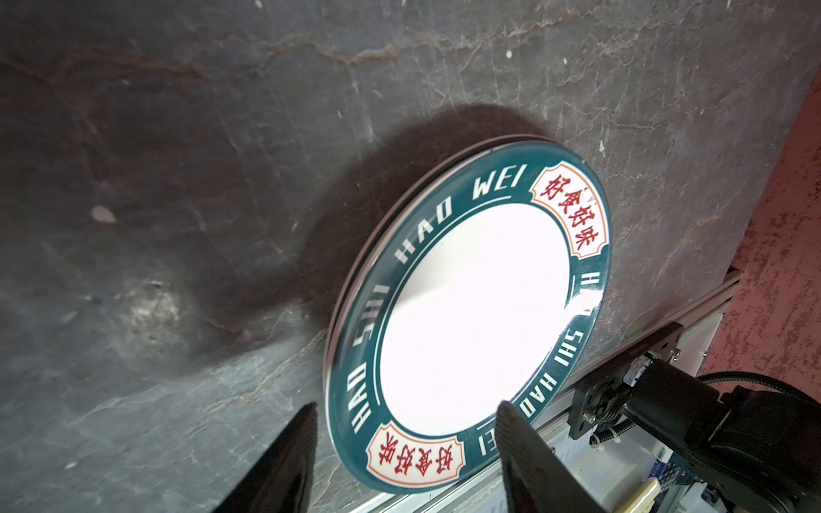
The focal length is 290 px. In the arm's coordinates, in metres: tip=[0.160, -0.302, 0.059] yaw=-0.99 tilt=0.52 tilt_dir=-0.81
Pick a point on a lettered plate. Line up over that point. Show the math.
Lettered plate: pixel (463, 321)
Going straight down, the gripper lands at: (371, 358)
Gap right in the picture ≈ 0.054 m
Gap up in the picture ≈ -0.004 m
Picture right, in the arm's axes = (cos(yaw), sin(yaw)) = (cos(-0.99), sin(-0.99)) = (0.549, -0.836)
Picture up, in the arm's axes = (-sin(yaw), cos(yaw)) = (0.836, 0.549)
Move = gap right · picture right + gap up · picture up = 0.054 · (0.549, -0.836) + (-0.004) · (0.836, 0.549) = (0.026, -0.047) m
Goal = tip + move = (0.160, -0.302) + (0.026, -0.047) = (0.186, -0.349) m
Distance to move = √(0.026² + (-0.047)²) = 0.054 m
Lined up before moving (within 0.02 m)? 0.054 ≥ 0.02, so no
